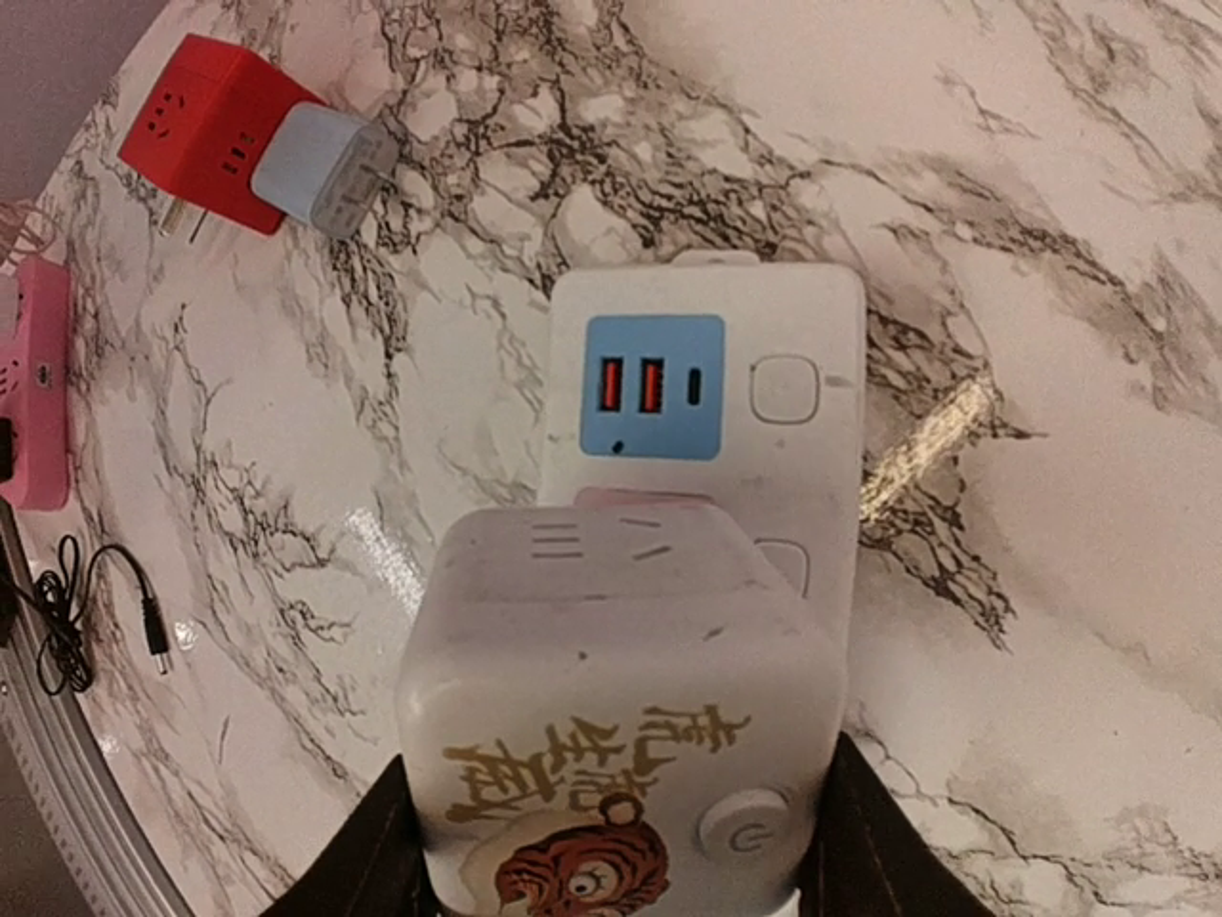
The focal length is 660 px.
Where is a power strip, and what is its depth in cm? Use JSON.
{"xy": [711, 371], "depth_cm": 15.0}
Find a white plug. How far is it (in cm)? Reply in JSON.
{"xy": [325, 167], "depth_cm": 19.8}
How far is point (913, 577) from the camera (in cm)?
15.9
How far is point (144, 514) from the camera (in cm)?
25.9
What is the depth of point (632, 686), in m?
0.069
